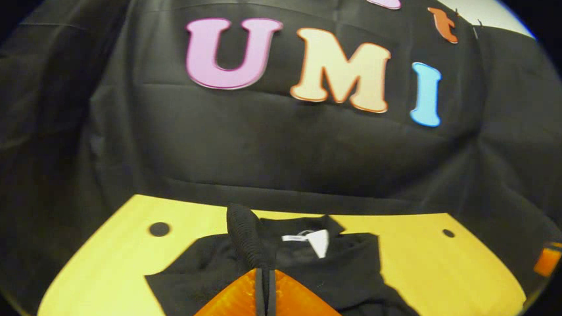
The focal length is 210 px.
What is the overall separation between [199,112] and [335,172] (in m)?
0.48

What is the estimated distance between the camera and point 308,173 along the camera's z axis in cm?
65.1

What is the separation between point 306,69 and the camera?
0.56 m

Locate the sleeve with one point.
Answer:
[246, 236]

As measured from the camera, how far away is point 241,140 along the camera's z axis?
619 mm

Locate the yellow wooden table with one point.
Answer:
(98,288)

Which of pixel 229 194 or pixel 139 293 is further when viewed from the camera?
pixel 229 194

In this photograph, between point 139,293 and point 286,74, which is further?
point 286,74

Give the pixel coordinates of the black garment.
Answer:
(348,281)

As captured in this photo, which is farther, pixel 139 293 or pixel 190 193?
pixel 190 193

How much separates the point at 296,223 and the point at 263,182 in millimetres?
235

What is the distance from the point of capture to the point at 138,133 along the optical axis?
23.17 inches

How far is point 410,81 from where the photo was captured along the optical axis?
0.58 metres

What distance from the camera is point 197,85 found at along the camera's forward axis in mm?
571

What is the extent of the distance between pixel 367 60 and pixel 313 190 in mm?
508

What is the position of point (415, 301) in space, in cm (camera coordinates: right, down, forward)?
(25.0, 28.2, 22.6)

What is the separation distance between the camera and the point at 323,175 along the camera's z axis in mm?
653

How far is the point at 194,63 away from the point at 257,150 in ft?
1.24

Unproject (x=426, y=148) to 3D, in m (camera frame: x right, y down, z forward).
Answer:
(0.538, -0.052, 0.637)

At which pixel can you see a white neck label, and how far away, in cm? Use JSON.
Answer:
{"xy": [314, 240], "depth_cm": 39.4}

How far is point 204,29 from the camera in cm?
51.8
